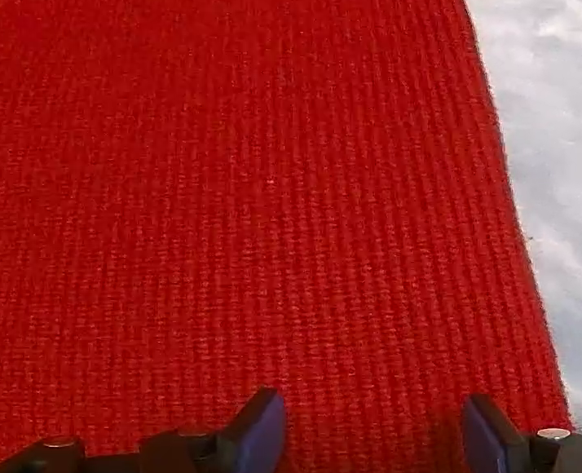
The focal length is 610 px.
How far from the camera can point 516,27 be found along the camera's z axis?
27.7 centimetres

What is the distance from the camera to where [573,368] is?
0.21 m

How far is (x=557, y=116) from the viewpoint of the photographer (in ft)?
0.84

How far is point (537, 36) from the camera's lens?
0.899 feet

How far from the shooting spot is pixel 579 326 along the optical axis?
218mm

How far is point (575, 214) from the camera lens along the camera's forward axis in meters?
0.24

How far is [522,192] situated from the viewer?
24.2 centimetres

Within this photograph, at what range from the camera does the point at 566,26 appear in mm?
276
